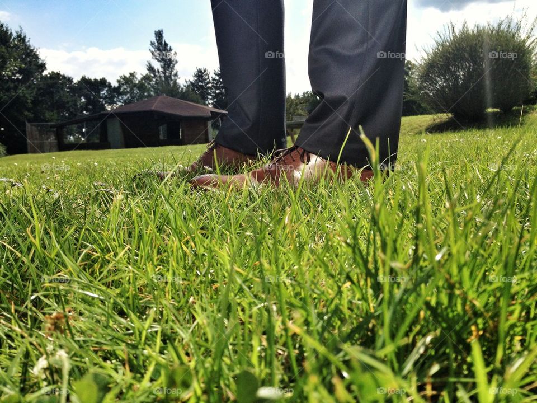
Checking: how far is the brown leather shoe at [286, 170] from my camera right now (centimeters)? Number only. 90.5
Camera-wise, the spot at [361, 116] or the spot at [466, 322], which is closer? spot at [466, 322]
Can you measure the brown leather shoe at [286, 170] to the spot at [466, 322] (centimeters)? Number only. 47.8
Does the camera see the spot at [222, 146] at a greater distance than the spot at [357, 7]? Reply YES or NO. YES
